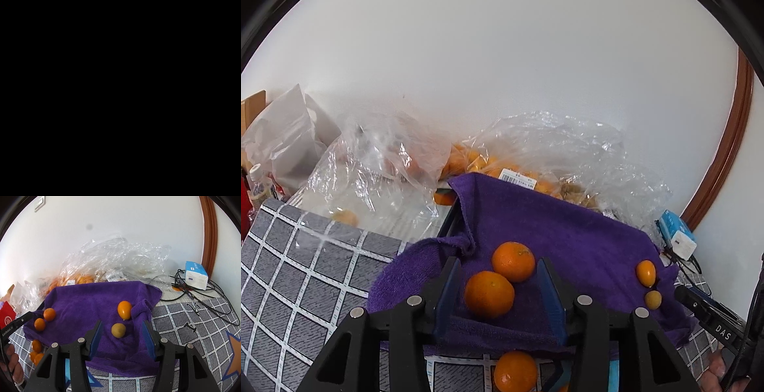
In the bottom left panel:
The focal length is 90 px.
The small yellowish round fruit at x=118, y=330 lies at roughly 0.153 m from the camera.
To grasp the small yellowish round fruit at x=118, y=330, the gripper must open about 0.026 m.
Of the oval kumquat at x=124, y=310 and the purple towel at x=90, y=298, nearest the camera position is the oval kumquat.
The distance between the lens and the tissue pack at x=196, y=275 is 0.230 m.
